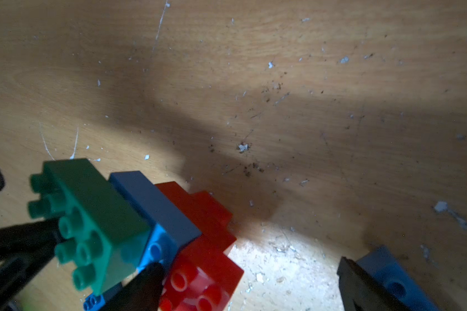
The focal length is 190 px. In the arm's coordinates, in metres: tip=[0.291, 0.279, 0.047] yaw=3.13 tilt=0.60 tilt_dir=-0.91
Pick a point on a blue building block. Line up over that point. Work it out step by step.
Blue building block: pixel (377, 263)
Spot straight below the gripper: (246, 272)
Error right in the image ≈ 0.060 m
Error up in the image ≈ 0.006 m
Image right, in the arm's axes = (cos(yaw), sin(yaw)) = (cos(3.13), sin(3.13)) = (-1.000, 0.012)
Image up, in the arm's axes = (-sin(yaw), cos(yaw)) = (-0.012, -1.000)
Move = error right · image right + error up · image up = 0.060 · (-1.000, 0.012) + 0.006 · (-0.012, -1.000) = (-0.060, -0.005) m
Goal = tip + move = (0.291, 0.279) + (-0.060, -0.005) = (0.231, 0.274) m
Length of the move = √((-0.060)² + (-0.005)²) = 0.060 m
Lined up to begin with (within 0.02 m)? 0.060 ≥ 0.02, so no
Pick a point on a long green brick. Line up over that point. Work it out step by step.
Long green brick: pixel (105, 232)
Spot straight below the gripper: (246, 272)
Error right in the image ≈ -0.047 m
Error up in the image ≈ 0.024 m
Image right, in the arm's axes = (cos(yaw), sin(yaw)) = (cos(3.13), sin(3.13)) = (-1.000, 0.012)
Image up, in the arm's axes = (-sin(yaw), cos(yaw)) = (-0.012, -1.000)
Move = error right · image right + error up · image up = -0.047 · (-1.000, 0.012) + 0.024 · (-0.012, -1.000) = (0.047, -0.025) m
Goal = tip + move = (0.291, 0.279) + (0.047, -0.025) = (0.338, 0.254) m
Length of the move = √(0.047² + (-0.025)²) = 0.053 m
Lined up to begin with (within 0.02 m)? 0.053 ≥ 0.02, so no
